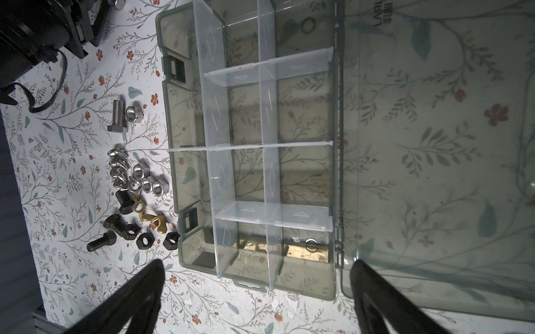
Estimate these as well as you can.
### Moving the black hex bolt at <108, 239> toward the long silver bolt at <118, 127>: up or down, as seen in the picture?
up

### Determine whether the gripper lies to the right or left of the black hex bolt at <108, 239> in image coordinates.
right

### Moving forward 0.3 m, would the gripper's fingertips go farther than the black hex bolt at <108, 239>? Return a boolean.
true

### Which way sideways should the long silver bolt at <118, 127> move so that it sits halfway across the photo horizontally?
right

